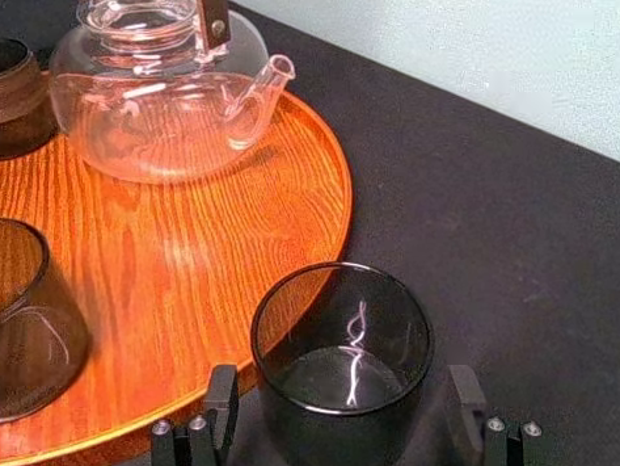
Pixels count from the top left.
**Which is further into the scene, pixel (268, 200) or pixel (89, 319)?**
pixel (268, 200)

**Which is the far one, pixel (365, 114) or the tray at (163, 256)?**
pixel (365, 114)

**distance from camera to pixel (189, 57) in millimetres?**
295 mm

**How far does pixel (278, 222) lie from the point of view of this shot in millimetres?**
308 mm

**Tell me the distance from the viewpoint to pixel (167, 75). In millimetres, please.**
294 mm

